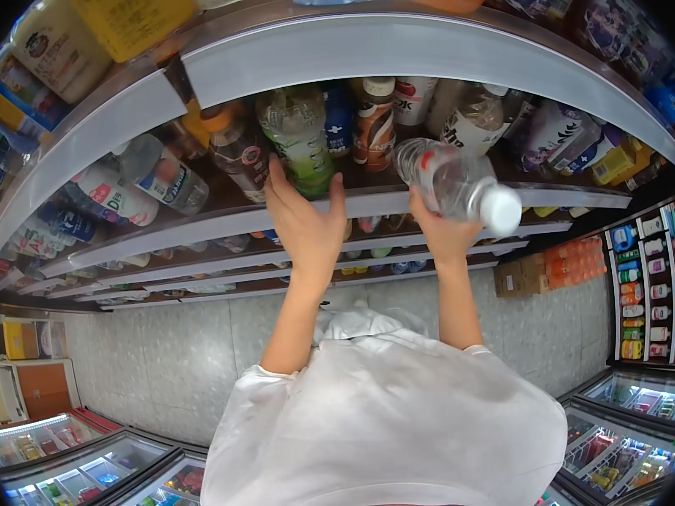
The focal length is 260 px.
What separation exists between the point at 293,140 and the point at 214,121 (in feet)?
0.255

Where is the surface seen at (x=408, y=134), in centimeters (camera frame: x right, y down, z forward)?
(11.6, -19.6, 38.5)

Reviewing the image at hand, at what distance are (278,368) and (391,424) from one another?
20.7 centimetres

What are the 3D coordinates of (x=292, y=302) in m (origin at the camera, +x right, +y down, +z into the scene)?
(-0.056, 0.062, 0.321)

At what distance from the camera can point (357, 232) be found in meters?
0.668

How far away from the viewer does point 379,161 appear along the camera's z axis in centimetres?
33.8

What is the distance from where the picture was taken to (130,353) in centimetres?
151.1

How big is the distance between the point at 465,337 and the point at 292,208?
29.9cm

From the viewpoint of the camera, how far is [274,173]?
25.9 cm

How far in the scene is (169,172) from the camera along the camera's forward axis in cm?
27.1

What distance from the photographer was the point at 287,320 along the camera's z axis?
33.3cm

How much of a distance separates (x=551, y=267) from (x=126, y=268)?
176.0 centimetres

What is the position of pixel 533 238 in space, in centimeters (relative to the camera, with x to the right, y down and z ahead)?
(90.6, -7.4, 94.7)

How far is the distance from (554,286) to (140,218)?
4.784ft

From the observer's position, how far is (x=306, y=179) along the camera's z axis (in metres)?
0.327

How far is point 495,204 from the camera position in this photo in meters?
0.155

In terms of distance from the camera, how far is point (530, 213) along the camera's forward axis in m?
0.701
